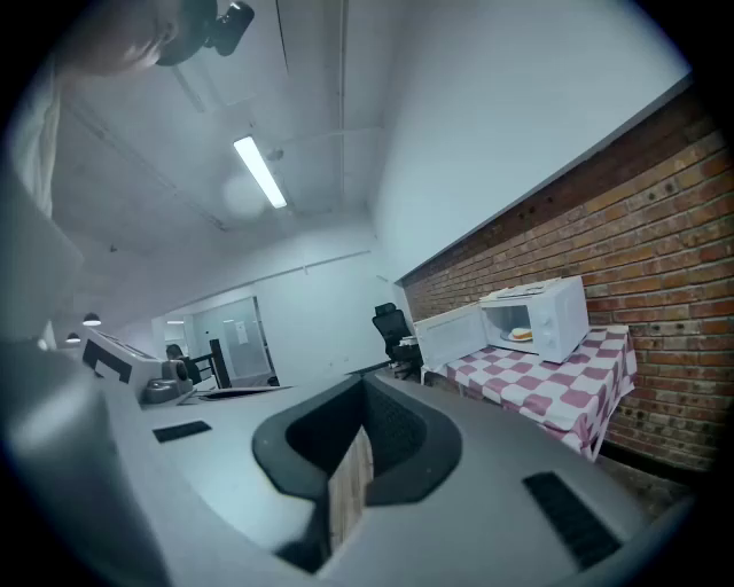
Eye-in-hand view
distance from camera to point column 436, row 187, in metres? From where the picture was taken, point column 436, row 187 is about 1.160 metres away.
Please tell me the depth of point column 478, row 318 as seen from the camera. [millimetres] The estimated depth of point column 478, row 318 from the camera is 807 millimetres.
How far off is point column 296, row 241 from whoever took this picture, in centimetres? The camera sees point column 296, row 241 at a depth of 305.8 centimetres.
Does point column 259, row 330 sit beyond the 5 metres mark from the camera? nope
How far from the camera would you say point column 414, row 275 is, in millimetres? From the lens, point column 414, row 275 is about 2406 millimetres away.
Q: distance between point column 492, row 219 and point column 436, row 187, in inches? Point column 492, row 219 and point column 436, row 187 are 20.9 inches apart.
